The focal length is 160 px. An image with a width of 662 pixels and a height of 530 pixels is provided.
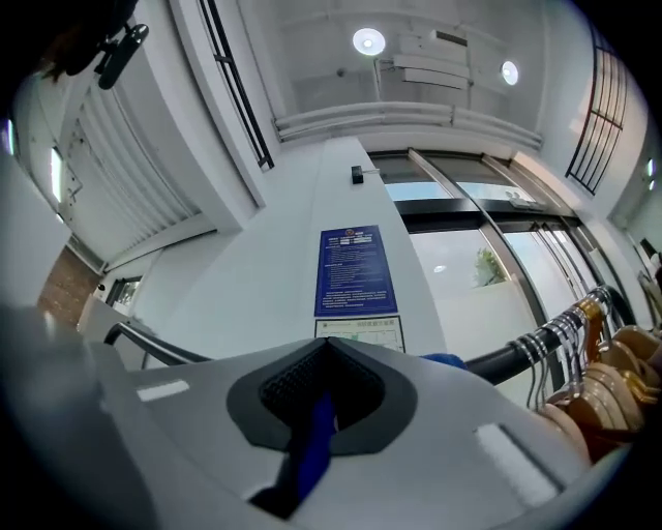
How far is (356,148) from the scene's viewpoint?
167.0 cm

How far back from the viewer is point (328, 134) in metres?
2.271

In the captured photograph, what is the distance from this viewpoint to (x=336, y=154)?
63.83 inches

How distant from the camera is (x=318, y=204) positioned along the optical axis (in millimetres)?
999

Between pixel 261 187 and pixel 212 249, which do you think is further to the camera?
pixel 261 187

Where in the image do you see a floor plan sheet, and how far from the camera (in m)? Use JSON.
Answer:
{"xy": [359, 332], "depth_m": 0.489}

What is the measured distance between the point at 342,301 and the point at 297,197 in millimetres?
919

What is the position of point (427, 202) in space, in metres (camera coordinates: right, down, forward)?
(0.862, -0.538, 1.204)

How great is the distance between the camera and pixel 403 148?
91.08 inches

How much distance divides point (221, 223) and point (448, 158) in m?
3.581

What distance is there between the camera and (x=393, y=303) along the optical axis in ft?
1.722

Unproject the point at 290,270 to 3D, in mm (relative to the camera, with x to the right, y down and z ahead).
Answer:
(-190, 36, 723)

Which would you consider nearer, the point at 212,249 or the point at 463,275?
the point at 463,275

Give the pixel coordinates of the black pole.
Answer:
(507,363)

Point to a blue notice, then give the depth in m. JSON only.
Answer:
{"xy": [357, 272], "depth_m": 0.628}

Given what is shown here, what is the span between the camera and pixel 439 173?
5.075ft

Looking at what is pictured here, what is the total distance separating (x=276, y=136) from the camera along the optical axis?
2.230 m

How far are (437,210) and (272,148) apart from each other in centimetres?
247.2

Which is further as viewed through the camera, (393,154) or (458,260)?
(393,154)

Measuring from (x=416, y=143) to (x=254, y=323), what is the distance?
3.465 meters
